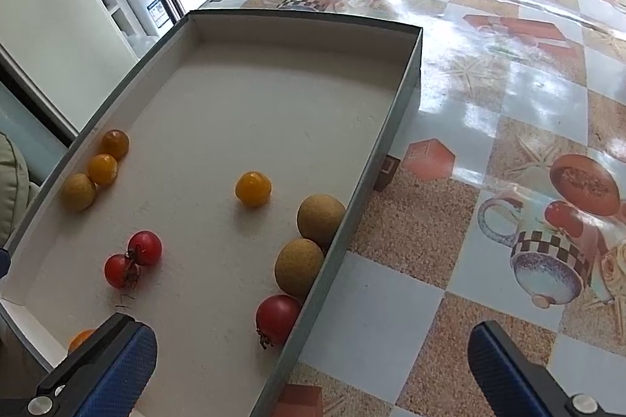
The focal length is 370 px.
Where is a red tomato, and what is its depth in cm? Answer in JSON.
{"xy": [277, 312], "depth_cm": 16.2}
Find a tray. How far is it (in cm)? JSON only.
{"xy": [297, 97], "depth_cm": 25.0}
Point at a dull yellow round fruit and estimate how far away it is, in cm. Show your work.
Location: (301, 258)
Endpoints: (284, 291), (310, 240)
Size in pixels = sqrt((310 - 284)^2 + (291 - 240)^2) = 57 px
Real size: about 2.7 cm
Distance = focal length * real size / size in pixels = 370 * 2.7 / 57 = 17.5 cm
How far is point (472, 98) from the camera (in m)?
0.23
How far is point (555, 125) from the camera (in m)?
0.21
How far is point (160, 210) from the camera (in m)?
0.23
